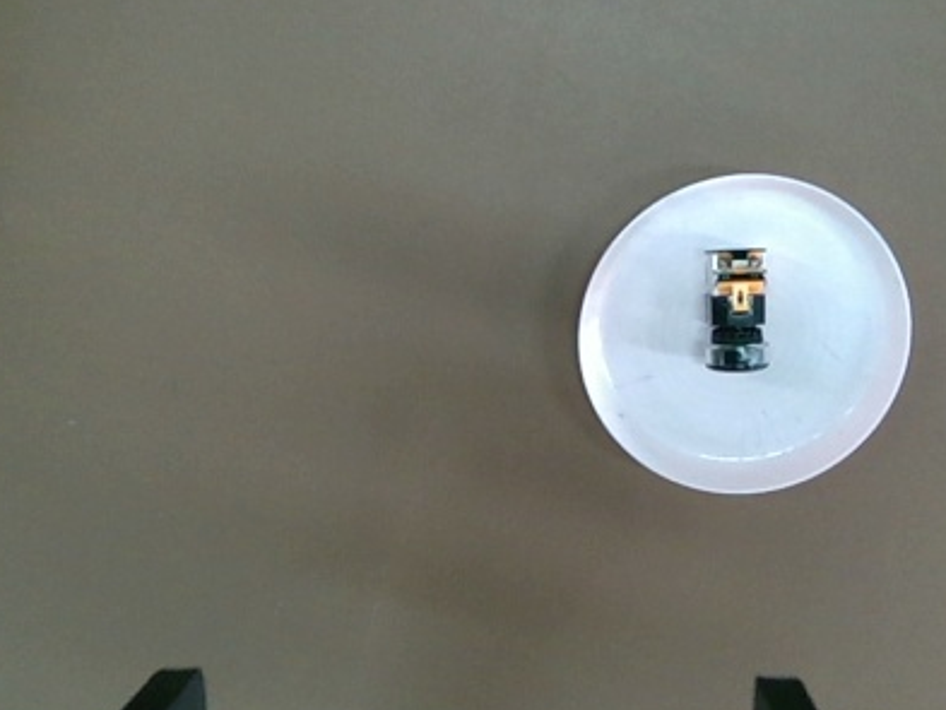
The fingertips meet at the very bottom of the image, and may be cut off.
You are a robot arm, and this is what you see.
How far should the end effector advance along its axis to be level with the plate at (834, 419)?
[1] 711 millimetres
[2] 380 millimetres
[2]
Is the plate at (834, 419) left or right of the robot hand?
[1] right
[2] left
[1]
